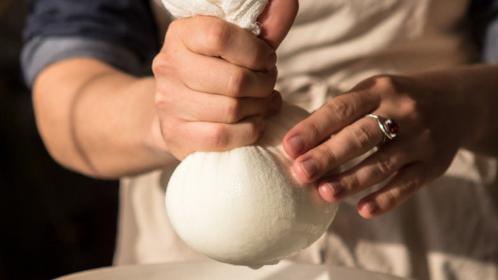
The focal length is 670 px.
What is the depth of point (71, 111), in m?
0.631
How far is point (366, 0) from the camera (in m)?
0.600
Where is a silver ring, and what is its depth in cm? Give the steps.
Position in the image: (385, 126)
Edges: (368, 114), (395, 136)
Apparent span = √((395 - 368)² + (136 - 114)²) = 35 px
True span ≈ 2.4 cm
Depth = focal length · true span / apparent span = 670 · 2.4 / 35 = 45.9 cm
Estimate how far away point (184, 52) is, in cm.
42.8
